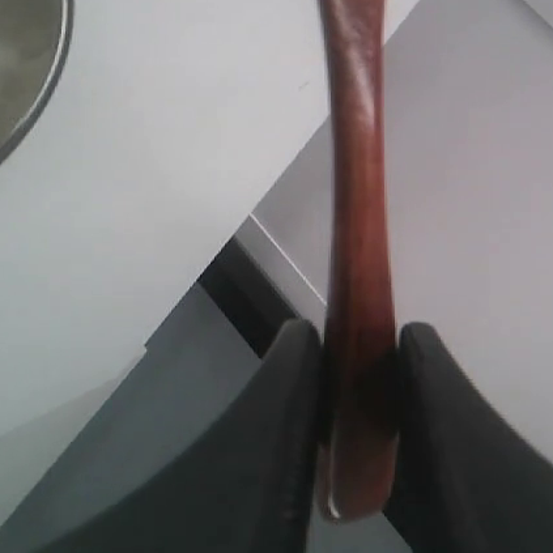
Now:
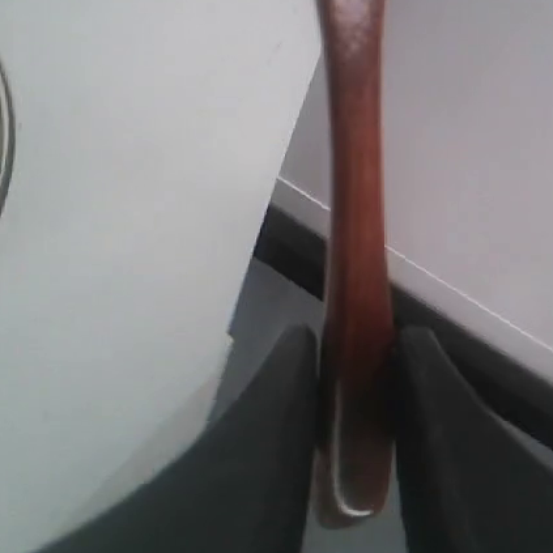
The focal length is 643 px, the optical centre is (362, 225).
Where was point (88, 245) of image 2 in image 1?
[54, 214]
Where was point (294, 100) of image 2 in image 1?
[302, 145]
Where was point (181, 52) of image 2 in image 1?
[219, 64]
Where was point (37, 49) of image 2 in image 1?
[90, 11]
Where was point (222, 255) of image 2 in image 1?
[176, 269]
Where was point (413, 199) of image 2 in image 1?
hidden
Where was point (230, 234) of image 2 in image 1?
[192, 251]
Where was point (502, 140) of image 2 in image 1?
[473, 250]
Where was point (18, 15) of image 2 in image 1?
out of view
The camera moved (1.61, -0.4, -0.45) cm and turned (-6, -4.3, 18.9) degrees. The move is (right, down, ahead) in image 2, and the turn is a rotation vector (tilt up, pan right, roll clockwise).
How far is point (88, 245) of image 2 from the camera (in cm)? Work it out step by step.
Same point in image 1: (54, 214)
Lens distortion: small
Corrected for the turn = (54, 214) rotated by (6, 4.3, -18.9) degrees = (113, 239)
Shift in x = 113 − 88 = 25 px
Pixels from centre = 113 − 362 = -249 px
Depth = (focal length × move right − pixels from centre × move ahead) ÷ shift = (643 × 1.61 − (-249) × (-0.45)) ÷ 25 = (1035.23 − 112.05) ÷ 25 = 923.18 ÷ 25 = 36.9 cm
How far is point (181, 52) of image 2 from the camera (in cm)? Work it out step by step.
Same point in image 1: (219, 64)
Lens distortion: small
Corrected for the turn = (219, 64) rotated by (6, 4.3, -18.9) degrees = (209, 43)
Shift in x = 209 − 181 = 28 px
Pixels from centre = 209 − 362 = -153 px
Depth = (focal length × move right − pixels from centre × move ahead) ÷ shift = (643 × 1.61 − (-153) × (-0.45)) ÷ 28 = (1035.23 − 68.85) ÷ 28 = 966.38 ÷ 28 = 34.5 cm
